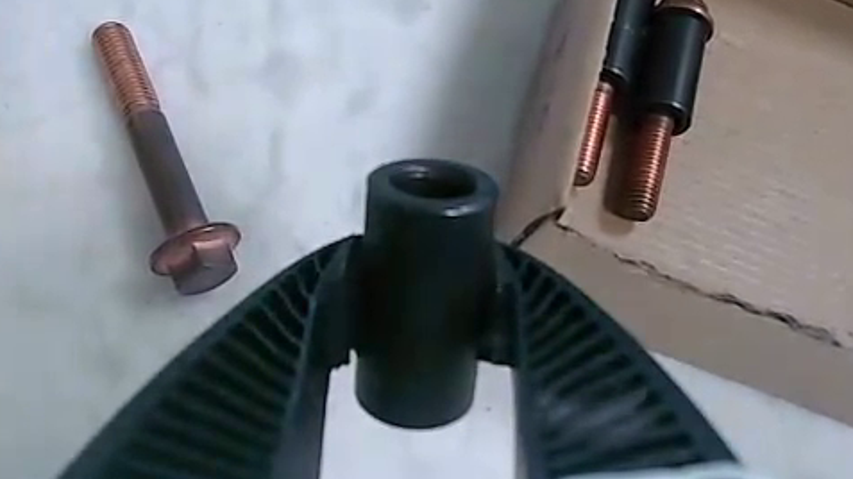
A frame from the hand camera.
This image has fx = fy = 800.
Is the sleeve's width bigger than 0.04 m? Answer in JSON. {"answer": false}
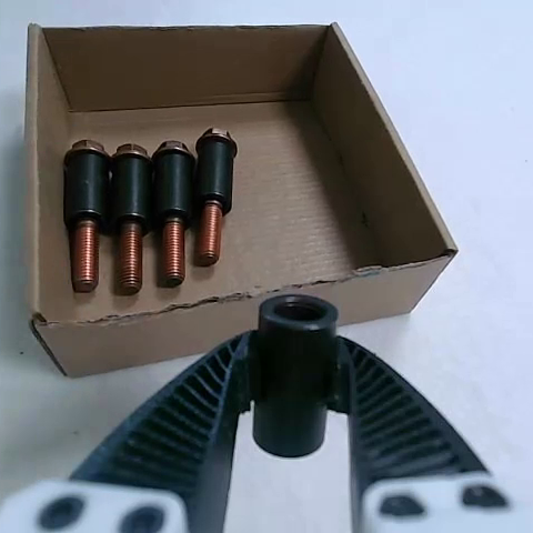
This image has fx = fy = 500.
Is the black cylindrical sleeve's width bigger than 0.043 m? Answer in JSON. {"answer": false}
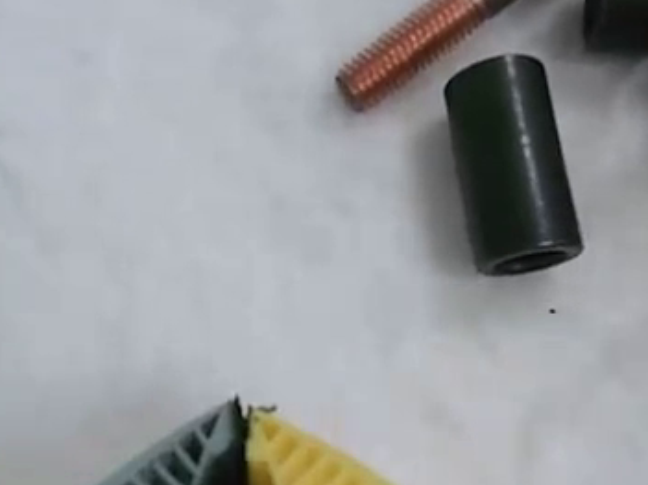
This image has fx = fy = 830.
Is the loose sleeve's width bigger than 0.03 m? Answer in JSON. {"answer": false}
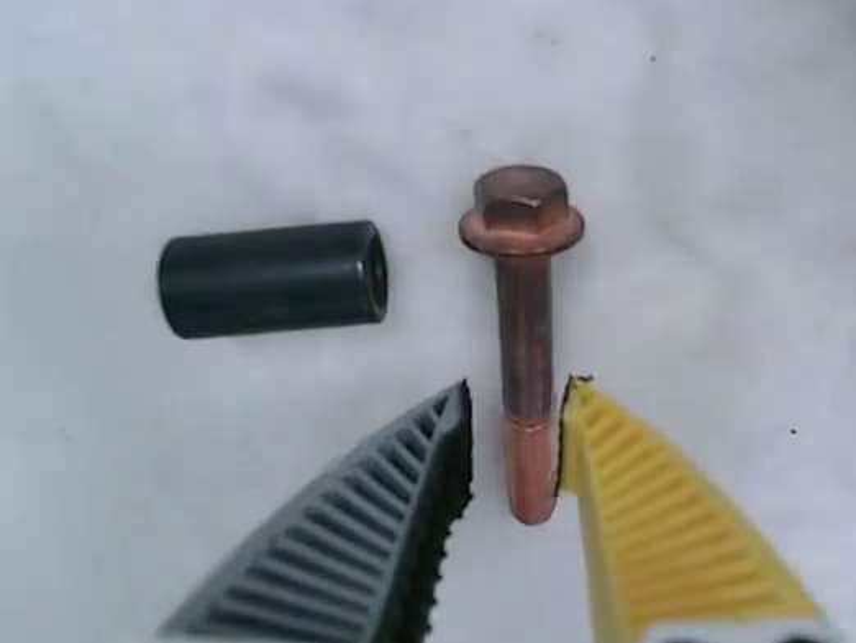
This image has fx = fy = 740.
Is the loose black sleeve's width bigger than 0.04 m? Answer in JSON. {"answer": false}
